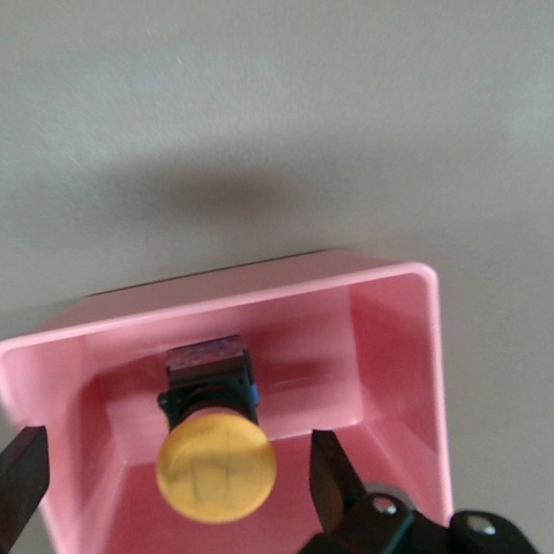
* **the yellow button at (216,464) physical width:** 1.5 inches
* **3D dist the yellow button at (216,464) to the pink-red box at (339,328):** 4.1 inches
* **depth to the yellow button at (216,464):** 5.6 inches
